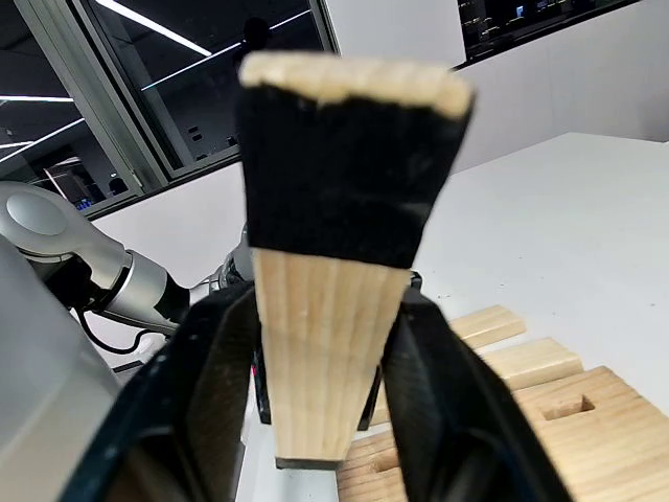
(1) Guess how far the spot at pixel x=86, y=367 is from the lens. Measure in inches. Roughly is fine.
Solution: 8 inches.
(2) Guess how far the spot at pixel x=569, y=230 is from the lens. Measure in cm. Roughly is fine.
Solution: It's 46 centimetres away.
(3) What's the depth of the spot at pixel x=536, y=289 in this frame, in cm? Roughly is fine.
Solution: The depth is 39 centimetres.
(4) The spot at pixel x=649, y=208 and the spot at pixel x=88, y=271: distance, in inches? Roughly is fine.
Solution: I'd say 28 inches.
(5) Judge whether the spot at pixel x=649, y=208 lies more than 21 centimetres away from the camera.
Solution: yes
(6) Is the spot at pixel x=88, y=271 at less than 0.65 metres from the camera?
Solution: yes
